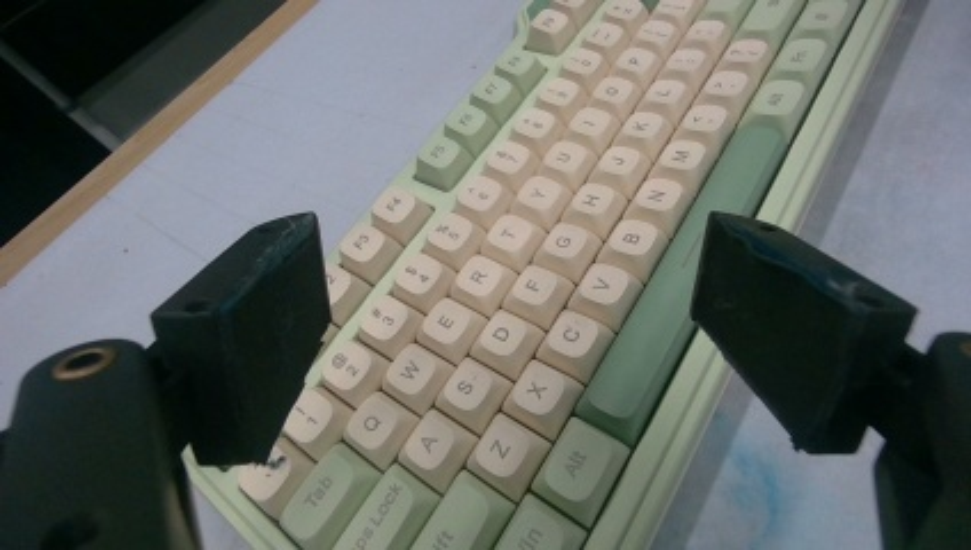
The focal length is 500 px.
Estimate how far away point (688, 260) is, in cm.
14.8
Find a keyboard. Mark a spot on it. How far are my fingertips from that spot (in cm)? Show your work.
Where the fingertips would meet: pixel (507, 254), depth ≈ 10.8 cm
Keyboard: pixel (504, 406), depth ≈ 14.3 cm
Ahead = object depth - fingertip depth = 14.3 - 10.8 = 3.5 cm
Right of the fingertips ≈ 0.1 cm
Down from the fingertips ≈ 4.2 cm
Distance = √(ahead² + right² + down²) = √(3.5² + 0.1² + 4.2²) = 5.5 cm
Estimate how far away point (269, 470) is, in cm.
14.4
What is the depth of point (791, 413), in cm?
7.9
